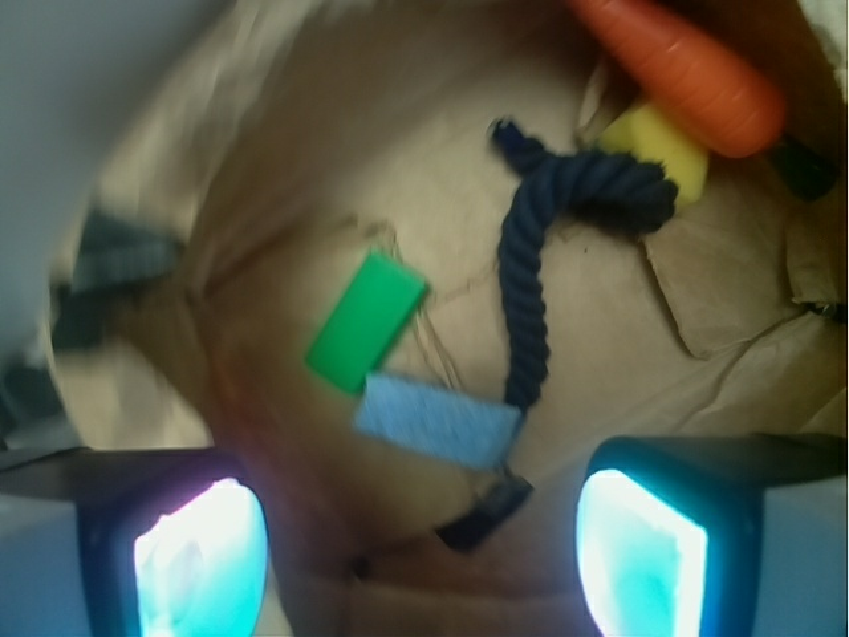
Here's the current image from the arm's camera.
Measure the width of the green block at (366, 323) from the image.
31 mm
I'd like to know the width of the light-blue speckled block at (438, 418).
27 mm
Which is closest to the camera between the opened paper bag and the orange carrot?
The orange carrot
